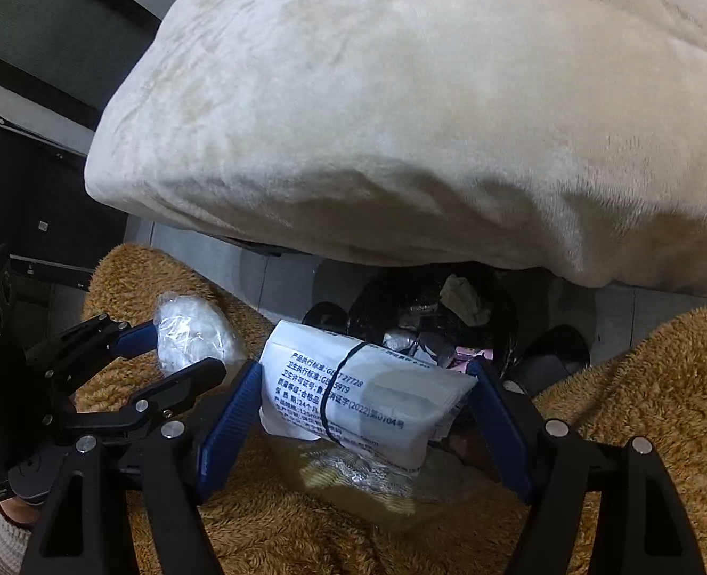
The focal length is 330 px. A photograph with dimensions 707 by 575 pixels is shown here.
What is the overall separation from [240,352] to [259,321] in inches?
9.48

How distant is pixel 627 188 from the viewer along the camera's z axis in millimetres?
105

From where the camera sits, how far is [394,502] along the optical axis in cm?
27.1

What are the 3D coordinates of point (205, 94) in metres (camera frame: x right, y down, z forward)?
(-0.117, -0.150, 0.204)

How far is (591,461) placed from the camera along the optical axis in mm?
59

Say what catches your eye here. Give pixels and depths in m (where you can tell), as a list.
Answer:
- black-lined bin (493, 300)
- white printed tissue pack (361, 390): 0.100 m

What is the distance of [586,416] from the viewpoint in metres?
0.19

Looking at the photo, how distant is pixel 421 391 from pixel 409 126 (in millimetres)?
118

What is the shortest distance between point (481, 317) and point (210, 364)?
457 millimetres

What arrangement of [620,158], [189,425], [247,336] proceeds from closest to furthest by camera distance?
[189,425] < [620,158] < [247,336]

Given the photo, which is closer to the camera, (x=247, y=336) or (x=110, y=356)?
(x=110, y=356)

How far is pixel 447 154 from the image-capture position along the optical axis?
0.14m

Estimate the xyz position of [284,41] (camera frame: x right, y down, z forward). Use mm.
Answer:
(-48, -168, 174)

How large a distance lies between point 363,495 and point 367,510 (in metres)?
0.03

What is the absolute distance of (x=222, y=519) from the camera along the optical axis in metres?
0.17

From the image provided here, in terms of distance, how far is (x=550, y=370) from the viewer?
0.44 meters

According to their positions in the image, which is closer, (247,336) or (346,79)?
(346,79)

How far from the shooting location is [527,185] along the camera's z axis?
5.12 inches
